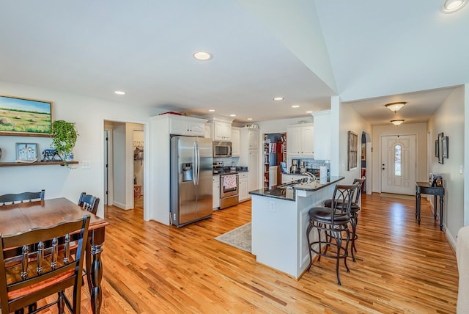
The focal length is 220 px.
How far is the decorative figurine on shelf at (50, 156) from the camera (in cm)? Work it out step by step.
Opposite edges: (42, 159), (61, 158)
True size ≈ 28.7 cm
Size in the image = √((61 - 42)² + (159 - 158)²) = 19 px
Distance = focal length × true size / size in the image = 220 × 28.7 / 19 = 332.3 cm
